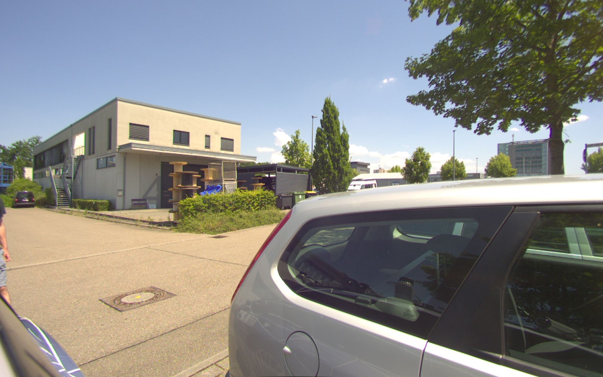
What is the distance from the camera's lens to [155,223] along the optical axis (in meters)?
15.0

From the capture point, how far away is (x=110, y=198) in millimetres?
26771

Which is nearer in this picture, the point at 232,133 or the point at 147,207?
the point at 147,207

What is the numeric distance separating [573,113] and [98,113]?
1354 inches

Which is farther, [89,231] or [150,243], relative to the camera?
[89,231]

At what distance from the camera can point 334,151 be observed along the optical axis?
87.1ft

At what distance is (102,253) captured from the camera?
312 inches

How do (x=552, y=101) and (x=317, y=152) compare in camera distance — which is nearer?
(x=552, y=101)

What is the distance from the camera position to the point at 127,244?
356 inches

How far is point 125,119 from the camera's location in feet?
86.6

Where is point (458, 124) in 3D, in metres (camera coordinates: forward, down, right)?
(10.09, -1.96, 5.21)

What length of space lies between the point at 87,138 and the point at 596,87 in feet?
124

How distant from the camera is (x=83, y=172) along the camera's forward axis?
33.0 meters

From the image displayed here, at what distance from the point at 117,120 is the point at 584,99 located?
28.7 meters

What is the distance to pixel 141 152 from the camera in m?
25.6

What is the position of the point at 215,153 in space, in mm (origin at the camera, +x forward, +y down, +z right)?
(29601, -3142, -7644)

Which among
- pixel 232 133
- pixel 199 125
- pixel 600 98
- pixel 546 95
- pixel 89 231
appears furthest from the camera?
pixel 232 133

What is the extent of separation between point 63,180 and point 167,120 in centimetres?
1544

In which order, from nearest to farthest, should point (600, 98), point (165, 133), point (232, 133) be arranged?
point (600, 98)
point (165, 133)
point (232, 133)

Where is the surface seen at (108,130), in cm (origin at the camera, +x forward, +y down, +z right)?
(2773, -488, -1665)

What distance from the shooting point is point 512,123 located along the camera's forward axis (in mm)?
9849

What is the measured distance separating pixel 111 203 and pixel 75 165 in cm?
1466

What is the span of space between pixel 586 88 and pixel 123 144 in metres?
28.5
